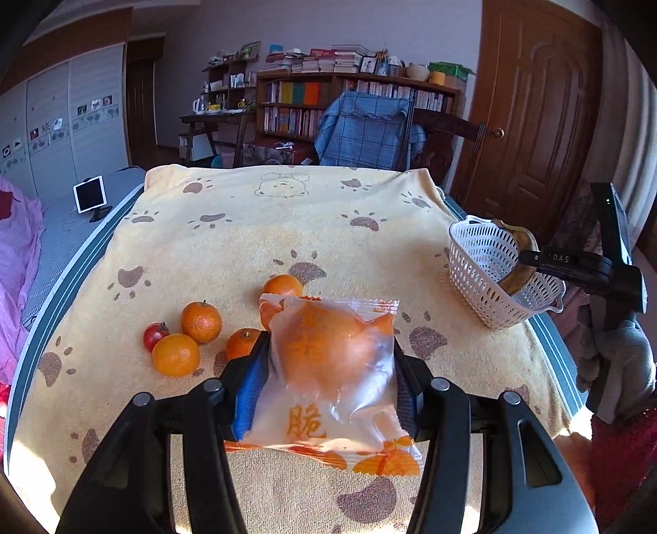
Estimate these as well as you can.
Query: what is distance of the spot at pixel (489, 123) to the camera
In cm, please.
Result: 109.3 centimetres
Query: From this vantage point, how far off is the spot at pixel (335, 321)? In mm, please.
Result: 97 millimetres
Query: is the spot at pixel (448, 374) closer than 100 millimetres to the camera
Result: Nope
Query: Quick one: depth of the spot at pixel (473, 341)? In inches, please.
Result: 9.7 inches
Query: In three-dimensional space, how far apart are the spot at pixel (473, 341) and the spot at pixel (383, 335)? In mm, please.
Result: 214 millimetres
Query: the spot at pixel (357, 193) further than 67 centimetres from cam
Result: Nope
